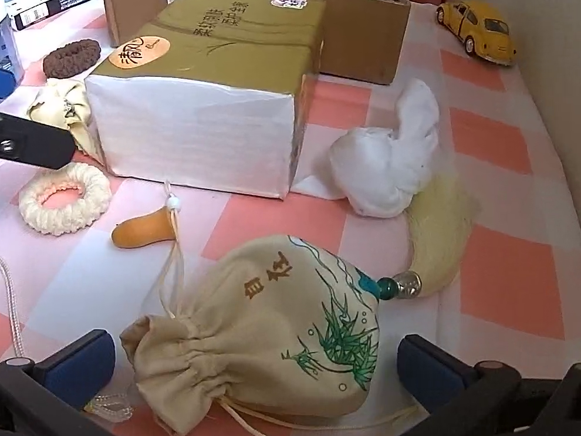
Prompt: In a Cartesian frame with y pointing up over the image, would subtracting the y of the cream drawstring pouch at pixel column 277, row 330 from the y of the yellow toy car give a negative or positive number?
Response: Positive.

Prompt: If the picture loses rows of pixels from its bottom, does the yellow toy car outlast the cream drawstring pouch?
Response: Yes.

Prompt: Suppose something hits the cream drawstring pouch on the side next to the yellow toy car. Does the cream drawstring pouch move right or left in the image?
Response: Left.

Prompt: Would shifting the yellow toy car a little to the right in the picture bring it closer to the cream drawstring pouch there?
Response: No.

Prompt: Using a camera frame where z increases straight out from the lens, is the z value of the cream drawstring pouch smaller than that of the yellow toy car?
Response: Yes.

